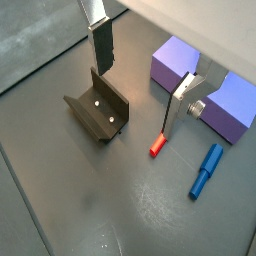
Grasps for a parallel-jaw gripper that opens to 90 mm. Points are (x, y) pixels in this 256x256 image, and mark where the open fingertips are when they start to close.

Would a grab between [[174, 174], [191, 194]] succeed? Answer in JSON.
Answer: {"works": false, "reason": "finger_hits_object"}

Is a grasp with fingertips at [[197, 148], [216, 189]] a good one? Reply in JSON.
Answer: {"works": true}

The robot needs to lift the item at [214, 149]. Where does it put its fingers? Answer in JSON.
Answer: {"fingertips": [[194, 163], [215, 182]]}

